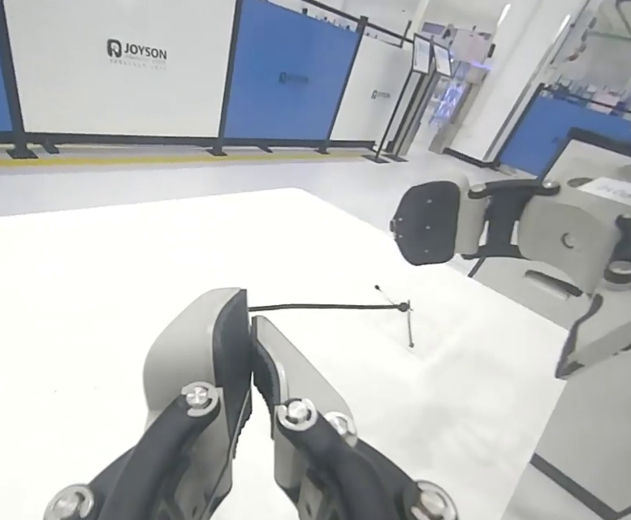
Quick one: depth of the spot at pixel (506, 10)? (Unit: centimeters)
421.1 cm
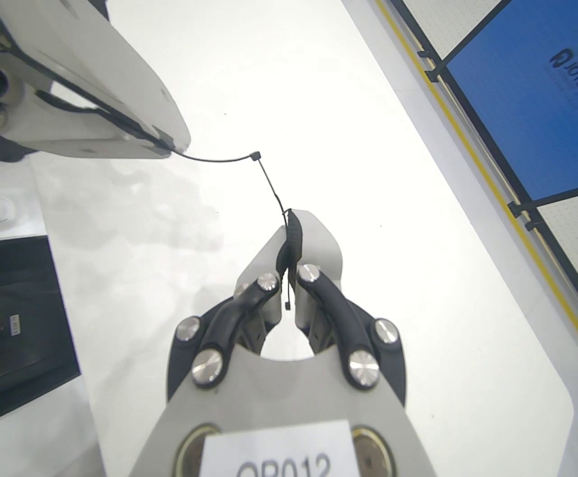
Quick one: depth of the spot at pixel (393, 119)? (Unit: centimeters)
41.9 cm
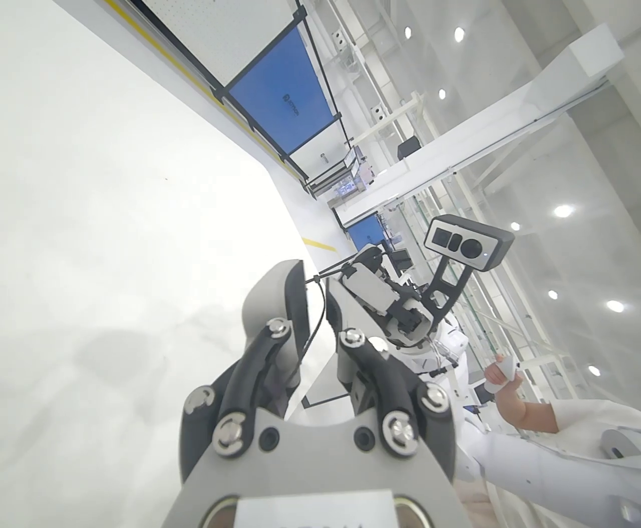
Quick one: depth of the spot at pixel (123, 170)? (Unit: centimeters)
25.0 cm
